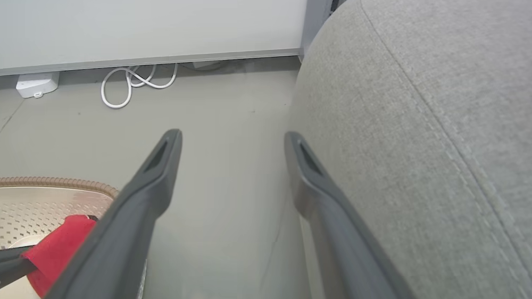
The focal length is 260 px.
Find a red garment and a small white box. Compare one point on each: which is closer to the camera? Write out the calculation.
Red garment: at (51, 252), depth ≈ 26.2 cm
Small white box: at (35, 83), depth ≈ 66.9 cm
Comparison: 26.2 < 66.9
Closer to the camera: red garment
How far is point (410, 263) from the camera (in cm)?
12.5
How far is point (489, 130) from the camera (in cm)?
12.2
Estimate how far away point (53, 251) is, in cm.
26.3
